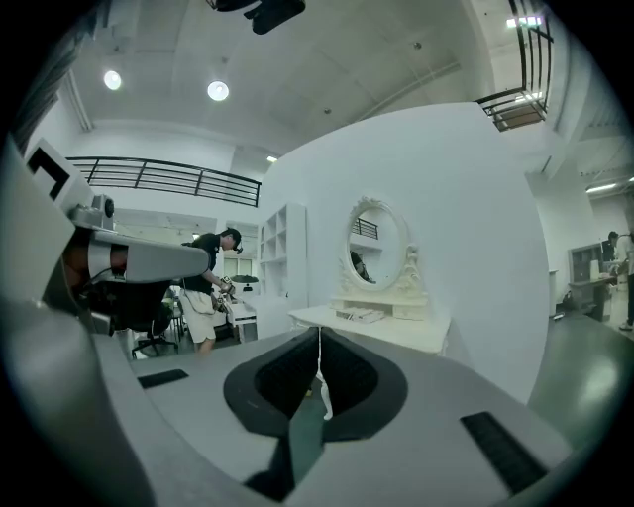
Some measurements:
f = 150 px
Q: Estimate the distance that separates the point at column 387, row 320 and point column 207, row 220. Measure in metres.
A: 3.84
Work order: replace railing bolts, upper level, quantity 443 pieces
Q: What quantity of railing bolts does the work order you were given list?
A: 443 pieces
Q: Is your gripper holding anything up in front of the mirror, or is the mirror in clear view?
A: The mirror is in clear view
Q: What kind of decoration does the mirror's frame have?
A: Ornate, carved-looking decoration
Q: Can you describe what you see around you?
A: I'm in a bright, high-ceilinged room with white walls and a railed upper level, seen through a round fisheye view with my gripper in the foreground. Ahead is a white dressing table with a mirror against a white partition, next to some white shelving. A person in a dark top and light shorts is standing at a table on the left, and there is more activity off to the far right.
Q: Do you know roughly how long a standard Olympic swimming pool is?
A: 50 metres
